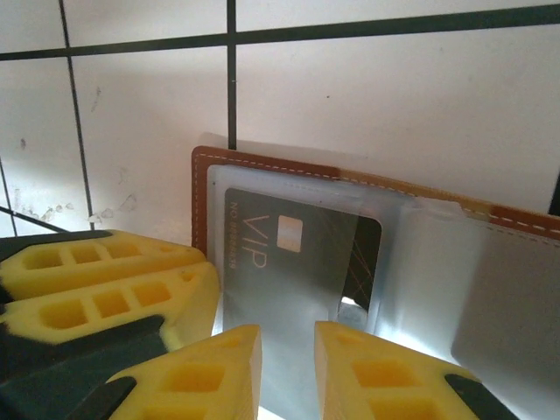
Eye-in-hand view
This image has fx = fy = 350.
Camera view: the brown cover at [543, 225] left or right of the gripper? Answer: right
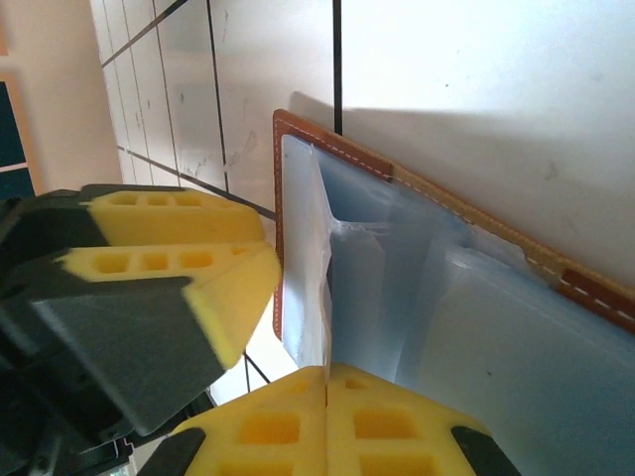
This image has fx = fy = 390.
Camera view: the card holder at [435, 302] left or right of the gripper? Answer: right
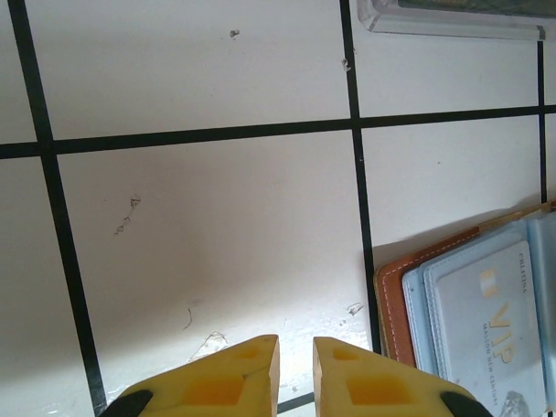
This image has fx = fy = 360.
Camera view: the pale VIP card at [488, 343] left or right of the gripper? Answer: right
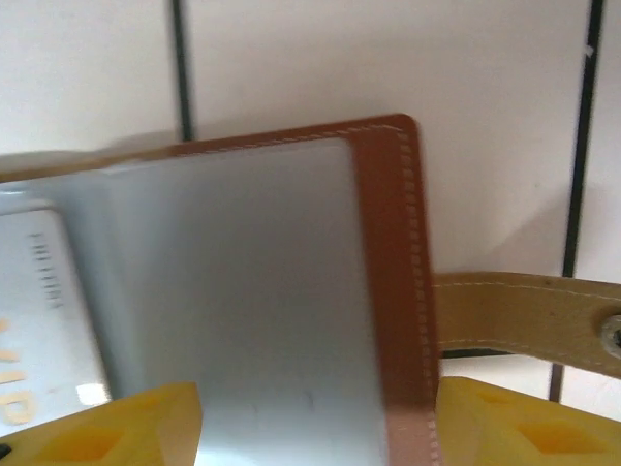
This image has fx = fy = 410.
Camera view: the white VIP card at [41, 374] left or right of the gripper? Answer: left
